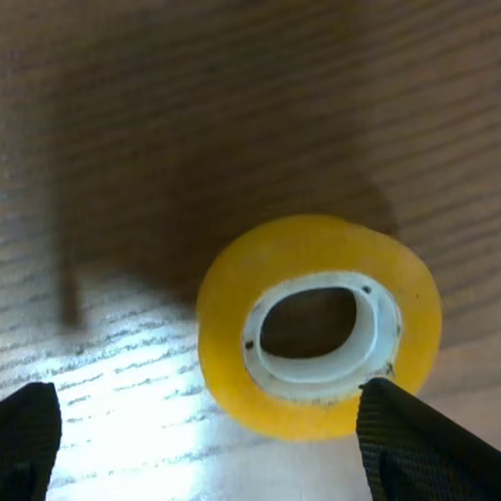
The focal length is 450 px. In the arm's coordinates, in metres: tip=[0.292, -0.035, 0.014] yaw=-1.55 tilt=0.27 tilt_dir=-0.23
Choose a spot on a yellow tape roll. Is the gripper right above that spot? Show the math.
Yellow tape roll: pixel (290, 397)
Where the gripper would land: (200, 384)
Error right in the picture ≈ 0.021 m
Error up in the picture ≈ -0.002 m
Picture right, in the arm's axes = (cos(yaw), sin(yaw)) = (cos(-1.55), sin(-1.55)) = (0.021, -1.000)
Picture up, in the arm's axes = (-sin(yaw), cos(yaw)) = (1.000, 0.021)
Move = error right * picture right + error up * picture up = 0.021 * (0.021, -1.000) + (-0.002) * (1.000, 0.021) = (-0.002, -0.021) m
Target = tip + move = (0.292, -0.035) + (-0.002, -0.021) = (0.290, -0.056) m
Distance to move = sqrt((-0.002)^2 + (-0.021)^2) = 0.021 m
Lined up (within 0.02 m)? 0.021 >= 0.02, so no
